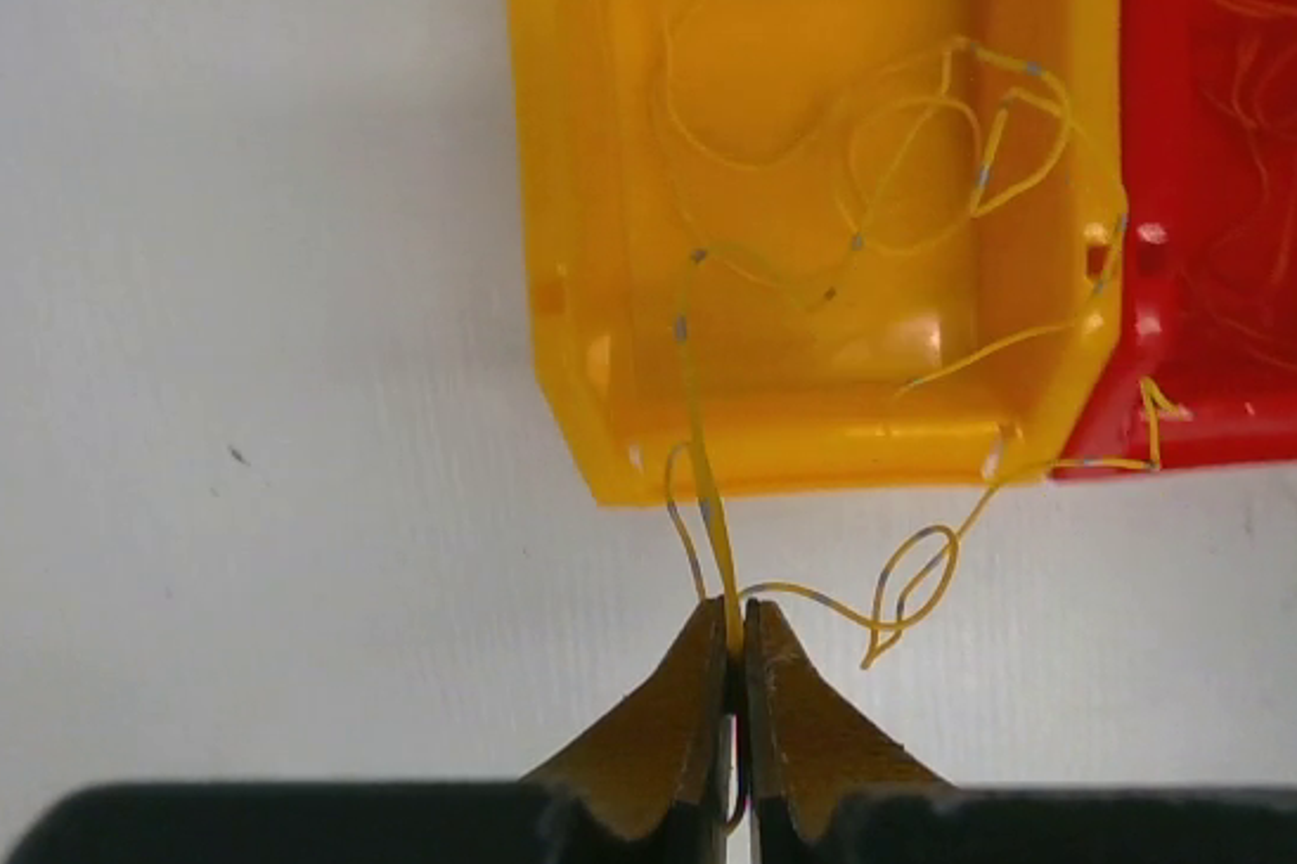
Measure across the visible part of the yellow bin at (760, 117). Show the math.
True size ≈ 12.2 cm
Edges: (526, 217), (1123, 211)
Apparent size = √((1123 - 526)² + (217 - 211)²) = 597 px
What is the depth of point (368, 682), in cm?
28.9
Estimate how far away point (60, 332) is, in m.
0.266
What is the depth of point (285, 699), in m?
0.290
